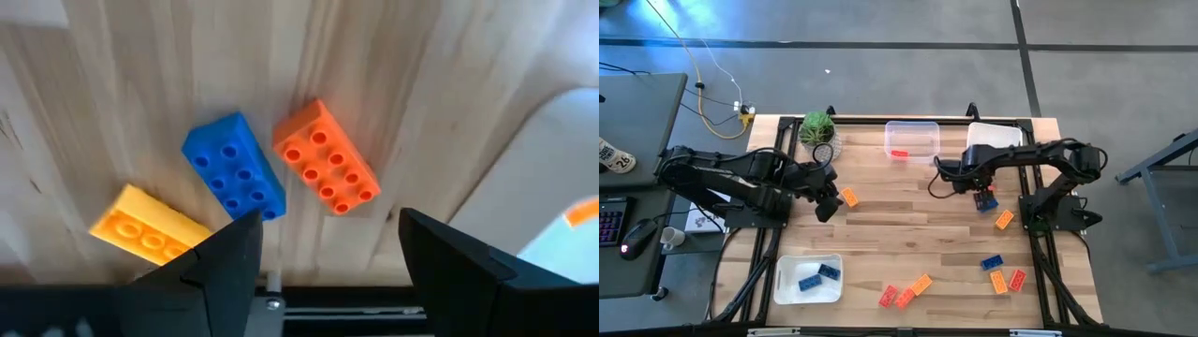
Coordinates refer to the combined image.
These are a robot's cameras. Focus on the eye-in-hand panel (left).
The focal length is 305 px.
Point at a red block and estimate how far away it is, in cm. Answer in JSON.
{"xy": [326, 157], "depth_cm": 16.0}
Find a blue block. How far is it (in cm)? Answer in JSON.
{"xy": [234, 167], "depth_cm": 16.3}
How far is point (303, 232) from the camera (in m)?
0.23
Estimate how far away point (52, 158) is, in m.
0.17
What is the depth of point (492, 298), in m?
0.06
